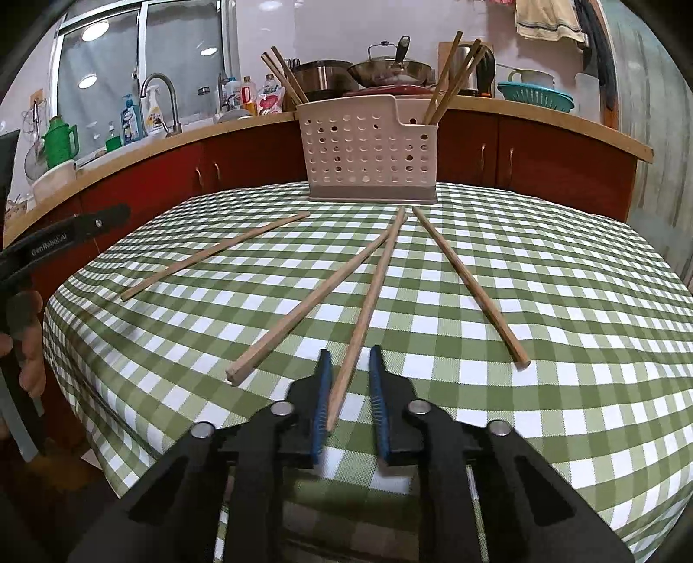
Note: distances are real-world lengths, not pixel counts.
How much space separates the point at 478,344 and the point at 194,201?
0.63 metres

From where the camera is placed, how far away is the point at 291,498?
0.249 ft

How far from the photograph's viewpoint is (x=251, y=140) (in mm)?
745

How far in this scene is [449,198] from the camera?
1.116 feet

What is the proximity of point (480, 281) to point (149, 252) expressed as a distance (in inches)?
15.25

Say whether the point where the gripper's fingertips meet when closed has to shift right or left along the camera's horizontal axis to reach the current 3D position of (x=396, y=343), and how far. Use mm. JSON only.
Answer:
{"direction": "right", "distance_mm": 24}

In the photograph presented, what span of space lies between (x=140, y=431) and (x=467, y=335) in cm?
18.9

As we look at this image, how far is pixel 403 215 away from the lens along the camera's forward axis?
29.3 centimetres

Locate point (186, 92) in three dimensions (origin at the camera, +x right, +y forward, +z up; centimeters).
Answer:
(-90.2, 94.9, 111.6)

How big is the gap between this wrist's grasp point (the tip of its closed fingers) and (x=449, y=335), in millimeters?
57

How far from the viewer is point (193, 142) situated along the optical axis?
59.3 centimetres

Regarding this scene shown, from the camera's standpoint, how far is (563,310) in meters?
0.14

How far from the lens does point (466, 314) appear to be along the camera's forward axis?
15.1cm

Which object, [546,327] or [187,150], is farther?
[187,150]

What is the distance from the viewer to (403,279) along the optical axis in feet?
0.61

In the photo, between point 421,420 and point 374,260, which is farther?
point 374,260

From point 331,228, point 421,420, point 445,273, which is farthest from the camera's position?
point 331,228

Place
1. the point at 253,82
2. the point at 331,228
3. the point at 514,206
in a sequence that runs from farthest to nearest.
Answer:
the point at 253,82 → the point at 514,206 → the point at 331,228

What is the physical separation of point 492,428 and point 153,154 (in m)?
0.83

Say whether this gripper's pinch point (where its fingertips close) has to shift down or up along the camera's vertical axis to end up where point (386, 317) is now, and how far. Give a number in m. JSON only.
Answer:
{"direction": "up", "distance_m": 0.022}

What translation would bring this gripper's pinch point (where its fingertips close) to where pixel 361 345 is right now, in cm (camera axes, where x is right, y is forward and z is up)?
(0.6, 0.8, 0.9)

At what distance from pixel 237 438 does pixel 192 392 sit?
0.07 meters

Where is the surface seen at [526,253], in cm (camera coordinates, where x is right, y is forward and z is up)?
(16.8, 20.8, 3.7)

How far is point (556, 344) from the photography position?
0.386 feet

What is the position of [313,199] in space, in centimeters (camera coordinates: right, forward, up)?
(-5.1, 36.7, 13.4)

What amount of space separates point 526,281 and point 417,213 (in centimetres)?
15.3

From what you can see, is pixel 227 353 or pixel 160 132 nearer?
pixel 227 353
